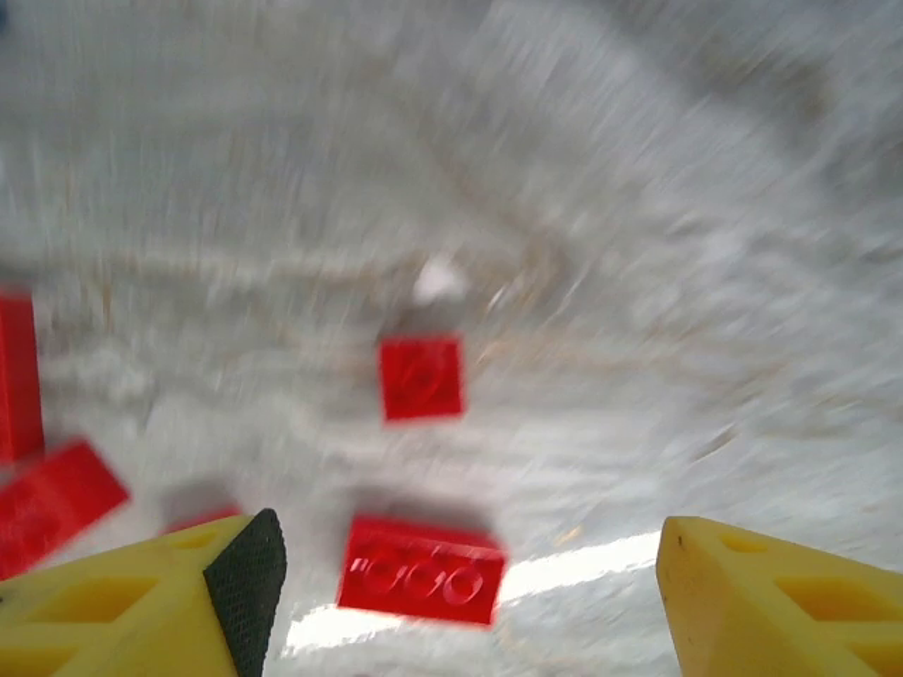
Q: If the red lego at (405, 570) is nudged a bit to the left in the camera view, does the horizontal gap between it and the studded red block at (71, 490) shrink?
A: Yes.
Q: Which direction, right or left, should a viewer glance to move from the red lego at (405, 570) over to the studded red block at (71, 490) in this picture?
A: Left.
